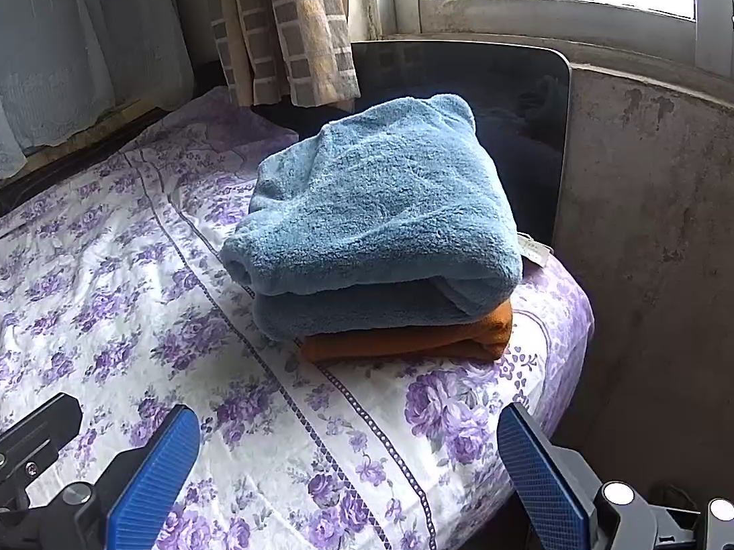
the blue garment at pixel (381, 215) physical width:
18.3 centimetres
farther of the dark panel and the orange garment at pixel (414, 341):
The dark panel
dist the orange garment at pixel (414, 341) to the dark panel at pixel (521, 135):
38.6 centimetres
